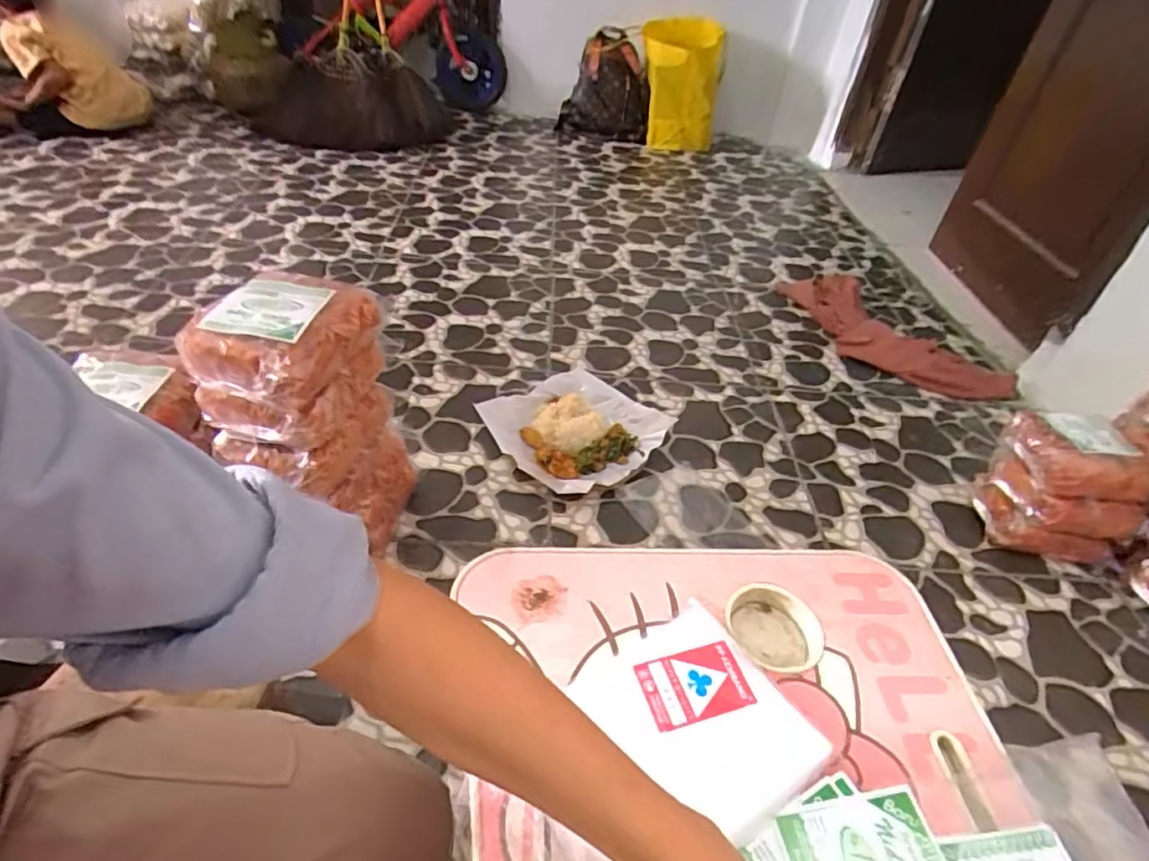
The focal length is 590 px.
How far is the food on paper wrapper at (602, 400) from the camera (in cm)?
95.6
